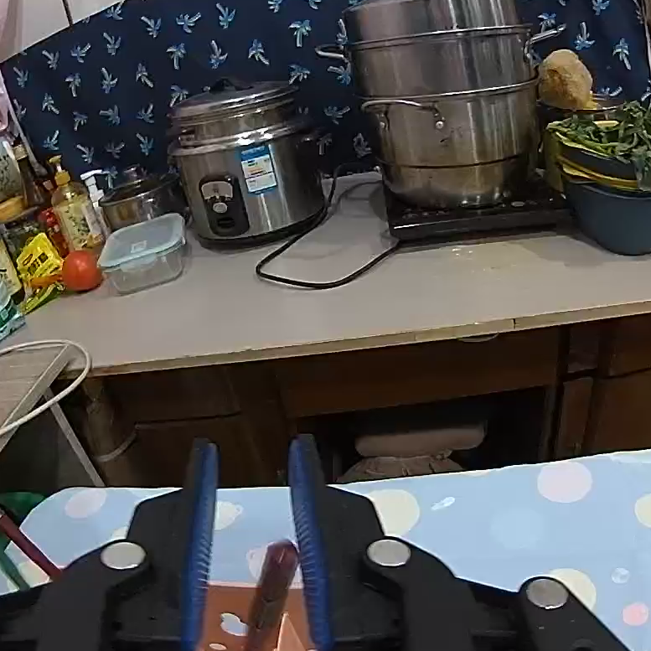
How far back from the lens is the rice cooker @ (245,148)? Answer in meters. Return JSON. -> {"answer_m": 0.791}
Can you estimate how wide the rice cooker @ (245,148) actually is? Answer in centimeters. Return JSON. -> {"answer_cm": 24.1}
